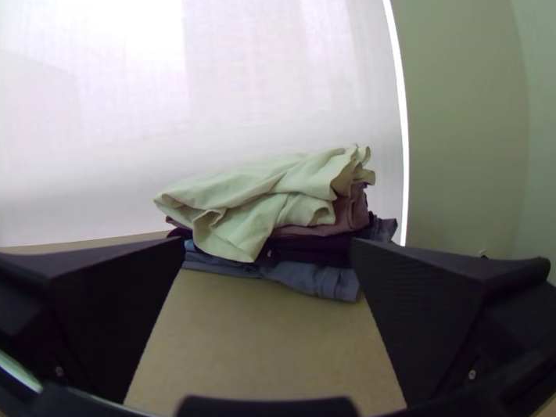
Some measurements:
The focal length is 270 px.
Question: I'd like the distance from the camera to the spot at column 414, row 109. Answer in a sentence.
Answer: That's 0.620 m.

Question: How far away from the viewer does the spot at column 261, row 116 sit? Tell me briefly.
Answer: Approximately 0.583 m.

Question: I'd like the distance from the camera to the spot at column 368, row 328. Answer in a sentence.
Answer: I'd estimate 0.240 m.

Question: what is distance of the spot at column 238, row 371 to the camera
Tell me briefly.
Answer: Looks like 0.209 m.

